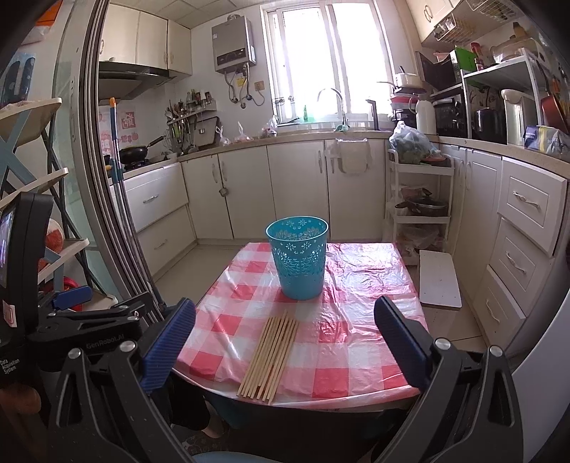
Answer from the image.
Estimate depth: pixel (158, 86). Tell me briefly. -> The z-distance from the camera to pixel (158, 86) is 1.560m.
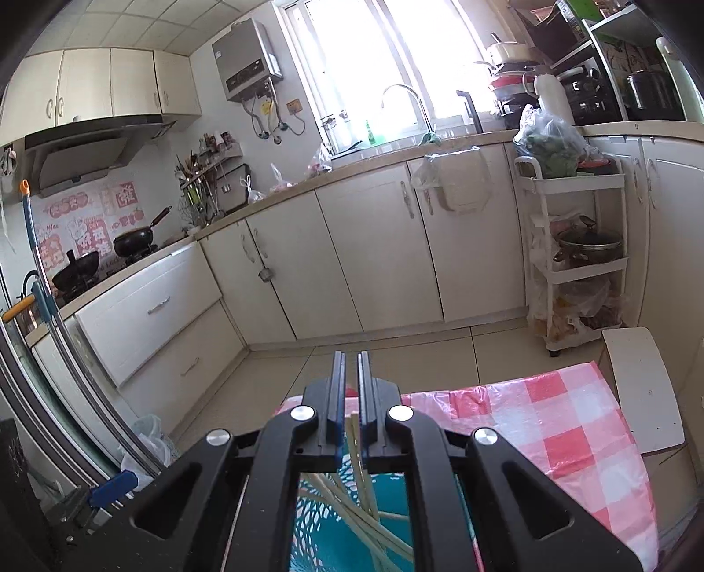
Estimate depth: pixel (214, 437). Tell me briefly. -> The z-distance from the camera to pixel (214, 437) is 0.064m.
